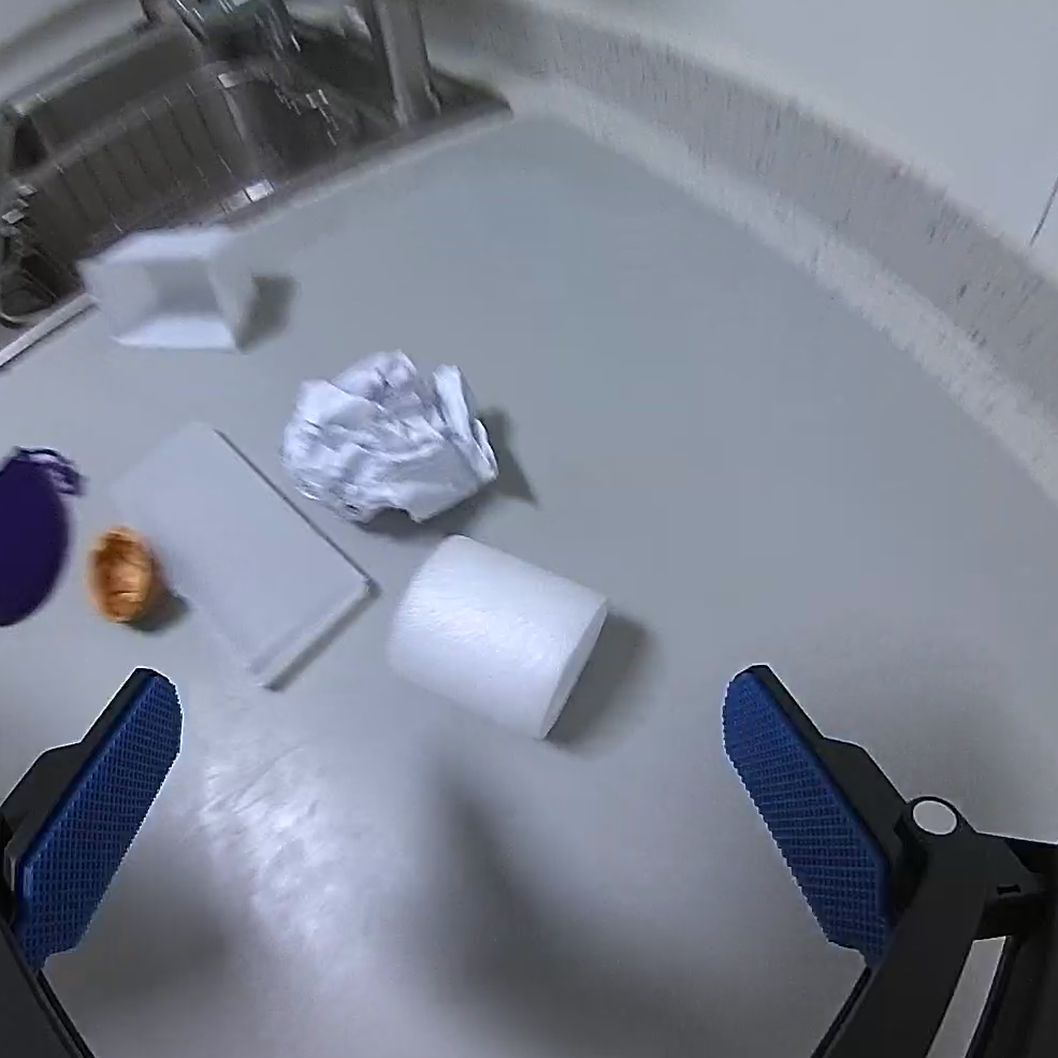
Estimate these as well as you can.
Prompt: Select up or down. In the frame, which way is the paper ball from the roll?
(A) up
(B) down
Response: A

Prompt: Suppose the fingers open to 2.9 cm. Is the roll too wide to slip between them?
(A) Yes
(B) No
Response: A

